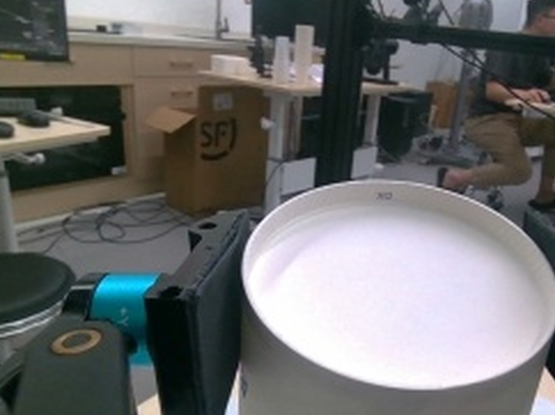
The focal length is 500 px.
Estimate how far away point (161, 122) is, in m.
2.412
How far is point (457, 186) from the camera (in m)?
3.016
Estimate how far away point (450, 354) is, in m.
0.077
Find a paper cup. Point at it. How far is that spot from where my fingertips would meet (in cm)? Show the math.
Where the fingertips would meet: at (384, 276), depth ≈ 11.4 cm
Paper cup: at (400, 285), depth ≈ 8.8 cm
Ahead = object depth − fingertip depth = 8.8 − 11.4 = -2.6 cm
Right of the fingertips ≈ 0.1 cm
Down from the fingertips ≈ 0.0 cm
Straight-line distance = √(ahead² + right² + down²) = √((-2.6)² + 0.1² + 0.0²) = 2.6 cm
